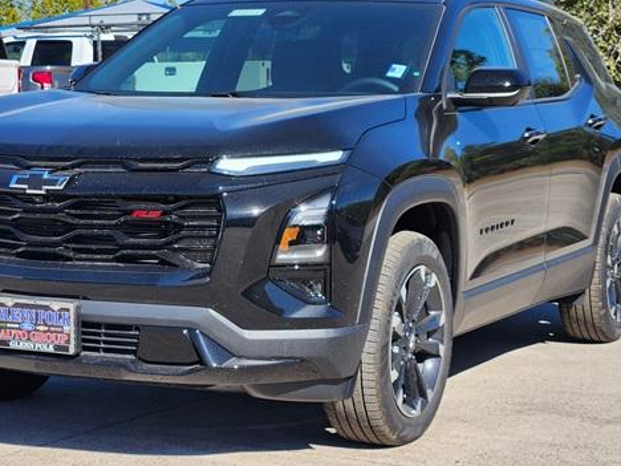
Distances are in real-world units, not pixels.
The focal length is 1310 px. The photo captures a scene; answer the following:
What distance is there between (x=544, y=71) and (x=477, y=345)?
166 centimetres

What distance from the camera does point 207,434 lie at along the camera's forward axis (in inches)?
212

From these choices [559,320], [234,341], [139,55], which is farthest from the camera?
[559,320]

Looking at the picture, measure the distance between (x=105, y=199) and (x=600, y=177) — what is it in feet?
11.5

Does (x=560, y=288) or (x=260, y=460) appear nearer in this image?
(x=260, y=460)

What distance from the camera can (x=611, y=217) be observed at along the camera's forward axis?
7479 millimetres

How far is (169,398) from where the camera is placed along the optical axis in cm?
600

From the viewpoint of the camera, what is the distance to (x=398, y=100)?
5.29m

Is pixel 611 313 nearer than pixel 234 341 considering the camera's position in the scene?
No

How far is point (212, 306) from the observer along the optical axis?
453cm

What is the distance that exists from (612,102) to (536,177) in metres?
1.53

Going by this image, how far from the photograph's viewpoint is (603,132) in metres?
7.27

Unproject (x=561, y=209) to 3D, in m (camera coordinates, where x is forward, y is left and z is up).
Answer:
(6.73, -1.28, 0.12)

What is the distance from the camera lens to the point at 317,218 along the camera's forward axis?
457cm

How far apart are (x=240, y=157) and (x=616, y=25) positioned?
975 inches

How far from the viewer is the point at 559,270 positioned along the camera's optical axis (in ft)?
22.1

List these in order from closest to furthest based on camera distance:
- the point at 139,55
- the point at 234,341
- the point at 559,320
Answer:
the point at 234,341
the point at 139,55
the point at 559,320

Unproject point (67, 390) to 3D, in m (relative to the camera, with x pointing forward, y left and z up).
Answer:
(6.18, 1.15, -0.74)

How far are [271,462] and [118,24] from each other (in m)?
21.4

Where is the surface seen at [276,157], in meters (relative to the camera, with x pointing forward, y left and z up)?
(4.63, 0.12, 0.27)

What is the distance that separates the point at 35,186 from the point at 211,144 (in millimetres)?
659

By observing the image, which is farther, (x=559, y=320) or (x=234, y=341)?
(x=559, y=320)

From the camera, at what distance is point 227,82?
19.5 ft
